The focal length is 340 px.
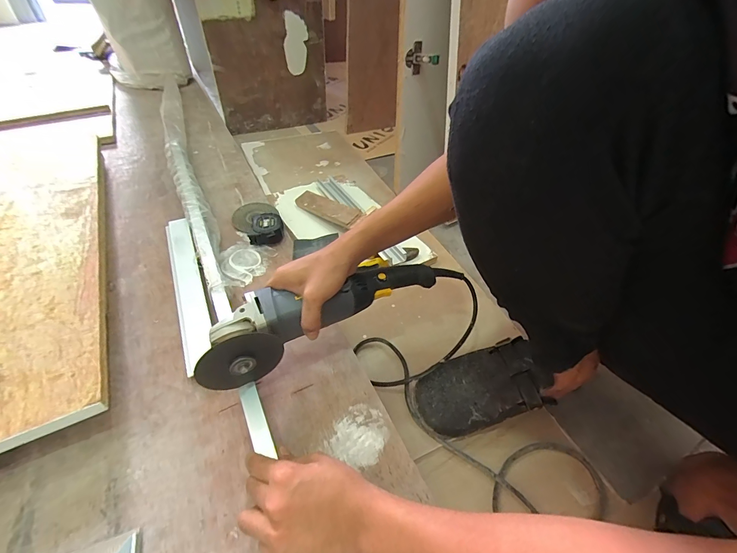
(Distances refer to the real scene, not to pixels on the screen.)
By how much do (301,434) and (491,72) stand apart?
427 mm

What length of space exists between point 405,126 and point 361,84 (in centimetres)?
37.0

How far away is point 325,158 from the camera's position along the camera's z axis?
41.59 inches

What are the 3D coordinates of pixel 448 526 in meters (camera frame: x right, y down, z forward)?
(0.064, 0.199, 0.268)

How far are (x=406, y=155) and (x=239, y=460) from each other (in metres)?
0.728

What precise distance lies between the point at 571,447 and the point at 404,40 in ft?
2.557

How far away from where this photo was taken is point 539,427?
50.6 centimetres

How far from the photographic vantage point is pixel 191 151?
990mm

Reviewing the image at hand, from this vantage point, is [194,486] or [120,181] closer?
[194,486]

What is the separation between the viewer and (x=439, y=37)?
0.727 metres

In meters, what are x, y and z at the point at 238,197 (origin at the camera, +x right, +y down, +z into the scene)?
(-0.309, -0.188, 0.800)

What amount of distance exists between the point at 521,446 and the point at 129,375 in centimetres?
57.0

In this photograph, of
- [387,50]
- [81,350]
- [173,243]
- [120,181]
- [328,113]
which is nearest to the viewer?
[81,350]

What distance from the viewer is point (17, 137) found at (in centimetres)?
103.1

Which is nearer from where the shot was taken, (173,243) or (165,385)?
(165,385)

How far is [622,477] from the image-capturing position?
17.96 inches

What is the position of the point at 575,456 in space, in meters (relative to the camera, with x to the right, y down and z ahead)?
(0.292, 0.254, 0.477)

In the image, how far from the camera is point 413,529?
277 mm

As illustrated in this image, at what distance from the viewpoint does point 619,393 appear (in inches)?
21.61

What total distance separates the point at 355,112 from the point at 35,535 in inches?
46.16

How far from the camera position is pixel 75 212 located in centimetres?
64.7

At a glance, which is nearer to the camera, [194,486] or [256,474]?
[256,474]

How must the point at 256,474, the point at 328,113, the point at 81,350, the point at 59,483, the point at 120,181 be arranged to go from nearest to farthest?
1. the point at 256,474
2. the point at 59,483
3. the point at 81,350
4. the point at 120,181
5. the point at 328,113
